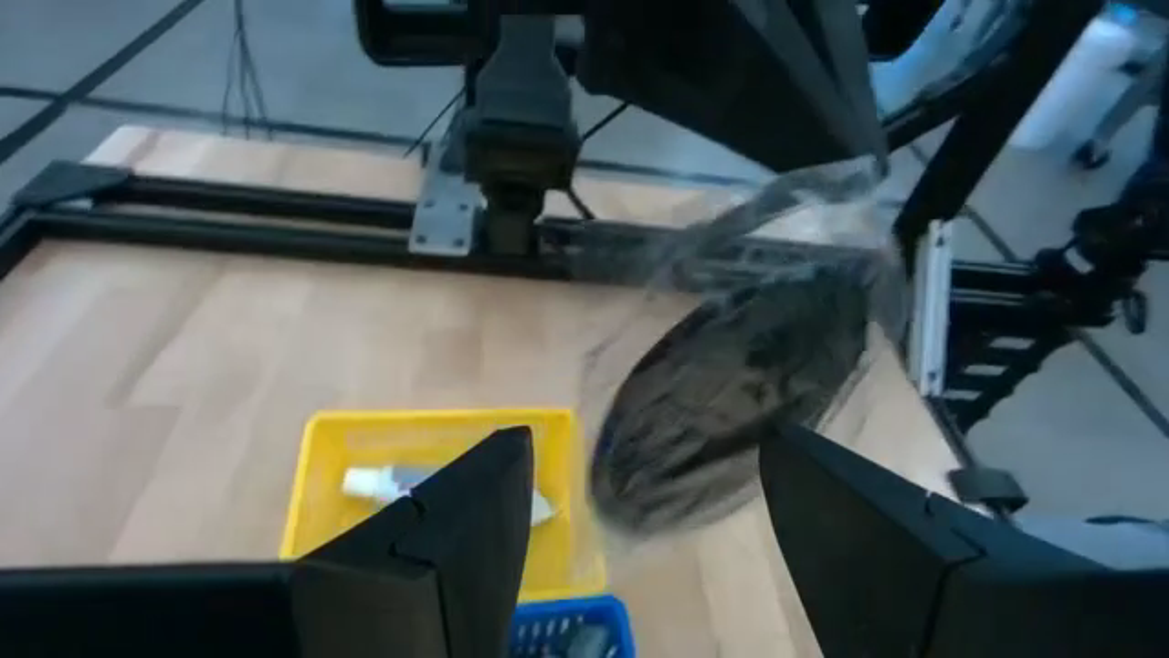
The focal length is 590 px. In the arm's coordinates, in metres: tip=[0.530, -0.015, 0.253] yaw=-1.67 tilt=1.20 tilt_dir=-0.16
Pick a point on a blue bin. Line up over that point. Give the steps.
Blue bin: pixel (545, 620)
Where the gripper would land: below the image
Error right in the image: about 0.000 m
Error up in the image: about 0.047 m
Image right, in the arm's axes = (cos(yaw), sin(yaw)) = (cos(-1.67), sin(-1.67)) = (-0.099, -0.995)
Image up, in the arm's axes = (-sin(yaw), cos(yaw)) = (0.995, -0.099)
Move = error right * image right + error up * image up = 0.000 * (-0.099, -0.995) + 0.047 * (0.995, -0.099) = (0.047, -0.005) m
New position = tip + move = (0.530, -0.015) + (0.047, -0.005) = (0.577, -0.020) m
Length of the move = sqrt(0.047^2 + (-0.005)^2) = 0.047 m
Already lined up (within 0.02 m)? 0.047 >= 0.02, so no
